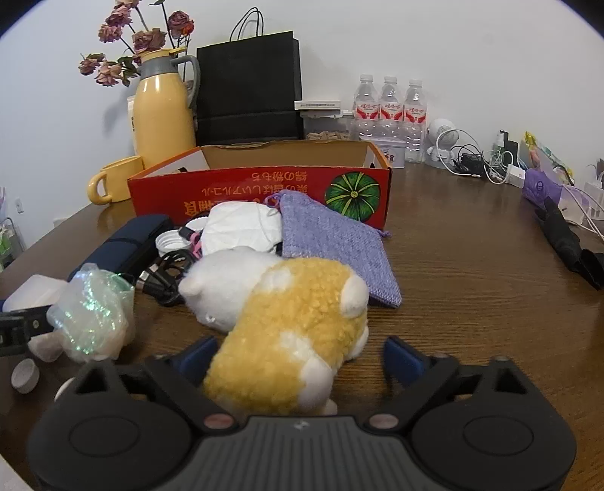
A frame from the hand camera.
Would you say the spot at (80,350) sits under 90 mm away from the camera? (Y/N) N.
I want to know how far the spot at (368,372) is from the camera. Approximately 155 mm.
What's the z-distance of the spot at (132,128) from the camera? Approximately 541 mm.
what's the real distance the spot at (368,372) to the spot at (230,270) Approximately 100 mm.
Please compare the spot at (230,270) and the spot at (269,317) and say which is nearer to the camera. The spot at (269,317).
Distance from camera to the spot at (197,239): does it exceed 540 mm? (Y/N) N.
